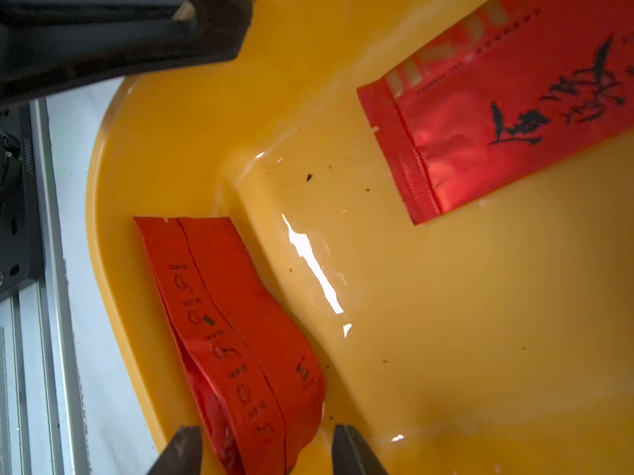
how far forward must the claw go to be level with the tea bag at pixel (242, 353)
0.029 meters
What's the lateral misalignment of the tea bag at pixel (242, 353) relative to the jaws?
0.011 meters left
How far is the tea bag at pixel (242, 353) displaced vertically from the end effector's aim, in the end effector frame?
0.007 meters up
